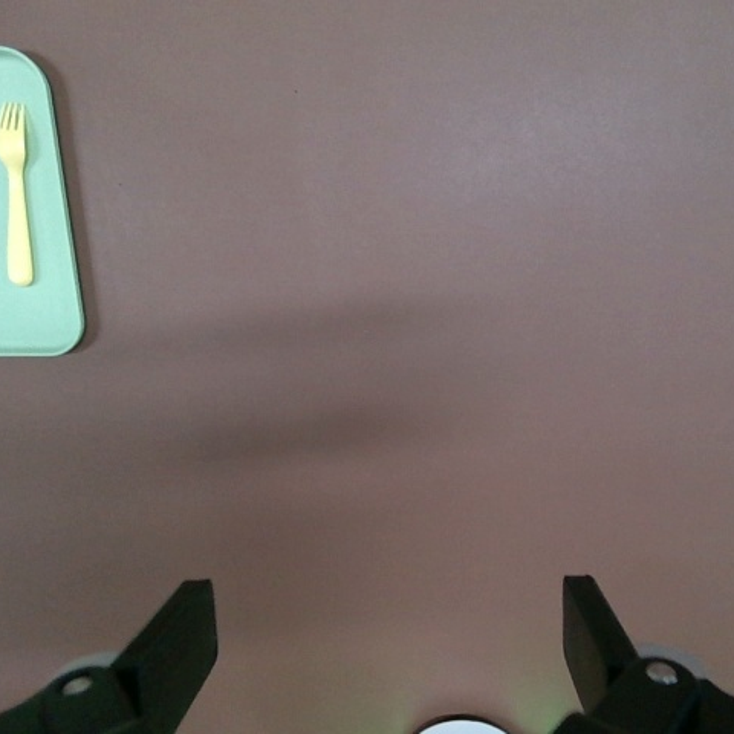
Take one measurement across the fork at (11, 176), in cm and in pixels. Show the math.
Real size ≈ 15.6 cm
Edge pixels: (8, 103), (17, 284)
Size in pixels = √((17 - 8)² + (284 - 103)²) = 181 px
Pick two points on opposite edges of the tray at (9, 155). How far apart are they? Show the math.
Real size ≈ 26.6 cm
Edge pixels: (9, 49), (9, 354)
Size in pixels = 354 - 49 = 305 px
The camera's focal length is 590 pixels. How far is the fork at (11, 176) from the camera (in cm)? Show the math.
Depth = focal length × real size / size in pixels = 590 × 15.6 / 181 = 50.9 cm
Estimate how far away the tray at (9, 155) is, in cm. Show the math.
Depth = focal length × real size / size in pixels = 590 × 26.6 / 305 = 51.5 cm
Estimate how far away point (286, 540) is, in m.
0.588
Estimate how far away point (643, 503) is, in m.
0.566
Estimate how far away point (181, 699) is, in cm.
12.8
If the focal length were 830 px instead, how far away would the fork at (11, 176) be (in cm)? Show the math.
Depth = focal length × real size / size in pixels = 830 × 15.6 / 181 = 71.5 cm
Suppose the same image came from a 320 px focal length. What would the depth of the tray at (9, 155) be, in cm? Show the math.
Depth = focal length × real size / size in pixels = 320 × 26.6 / 305 = 27.9 cm
